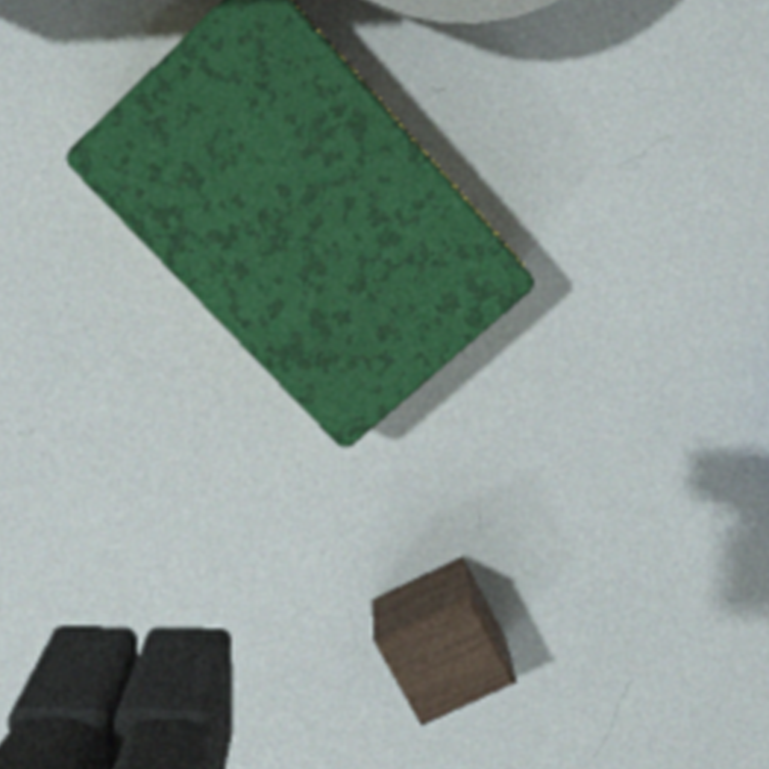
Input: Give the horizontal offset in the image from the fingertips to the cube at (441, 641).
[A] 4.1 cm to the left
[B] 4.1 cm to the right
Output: [B] 4.1 cm to the right
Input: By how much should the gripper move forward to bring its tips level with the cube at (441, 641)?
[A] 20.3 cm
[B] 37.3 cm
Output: [A] 20.3 cm
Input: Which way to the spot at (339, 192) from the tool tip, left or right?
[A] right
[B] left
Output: [A] right
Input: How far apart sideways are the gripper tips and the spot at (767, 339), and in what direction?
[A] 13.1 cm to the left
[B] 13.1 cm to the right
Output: [B] 13.1 cm to the right
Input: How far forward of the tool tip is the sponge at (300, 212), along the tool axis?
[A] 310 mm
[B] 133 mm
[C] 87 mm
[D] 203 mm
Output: [D] 203 mm
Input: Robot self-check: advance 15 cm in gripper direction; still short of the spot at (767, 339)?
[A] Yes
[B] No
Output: [A] Yes
